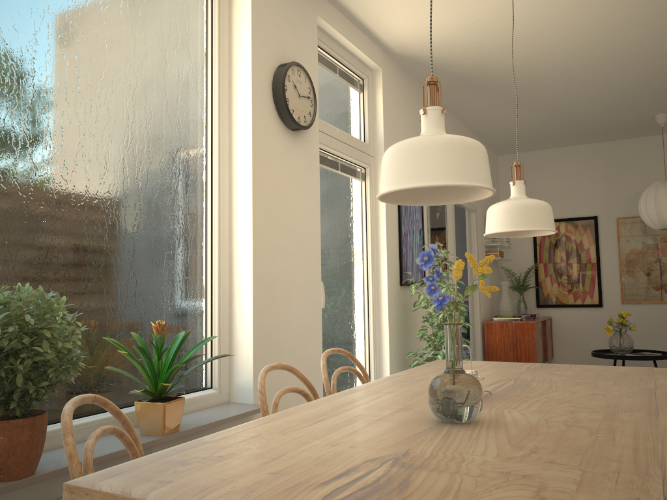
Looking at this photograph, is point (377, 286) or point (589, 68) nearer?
point (377, 286)

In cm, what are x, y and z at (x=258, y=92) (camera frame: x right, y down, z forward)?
(-38, -78, 293)

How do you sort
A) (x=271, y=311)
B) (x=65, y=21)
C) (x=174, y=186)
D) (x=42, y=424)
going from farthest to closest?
(x=271, y=311), (x=174, y=186), (x=65, y=21), (x=42, y=424)

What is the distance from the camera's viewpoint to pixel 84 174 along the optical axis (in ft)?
7.18

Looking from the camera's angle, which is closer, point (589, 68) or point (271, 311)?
point (271, 311)

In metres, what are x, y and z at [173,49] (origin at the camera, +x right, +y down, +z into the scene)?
(-0.73, -0.90, 2.65)

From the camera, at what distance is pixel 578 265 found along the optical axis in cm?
726

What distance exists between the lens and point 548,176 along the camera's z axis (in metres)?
7.52

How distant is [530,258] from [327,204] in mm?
4636

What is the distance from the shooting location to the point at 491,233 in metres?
1.84

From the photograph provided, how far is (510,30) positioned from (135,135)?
2891 millimetres

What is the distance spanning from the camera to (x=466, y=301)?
25.8 feet

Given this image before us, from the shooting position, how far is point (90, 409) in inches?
84.7

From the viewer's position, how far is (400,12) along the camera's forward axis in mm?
3828

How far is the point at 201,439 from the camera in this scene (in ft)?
3.71

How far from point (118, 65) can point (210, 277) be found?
103 centimetres

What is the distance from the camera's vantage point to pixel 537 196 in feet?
24.8

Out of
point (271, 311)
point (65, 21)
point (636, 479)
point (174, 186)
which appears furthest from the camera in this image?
point (271, 311)

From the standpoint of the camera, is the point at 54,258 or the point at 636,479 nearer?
the point at 636,479

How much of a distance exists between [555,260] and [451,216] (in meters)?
2.37

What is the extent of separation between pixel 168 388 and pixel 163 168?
952mm

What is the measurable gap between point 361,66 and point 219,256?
7.01 ft

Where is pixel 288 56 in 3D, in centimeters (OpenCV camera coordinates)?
(-25, -105, 321)
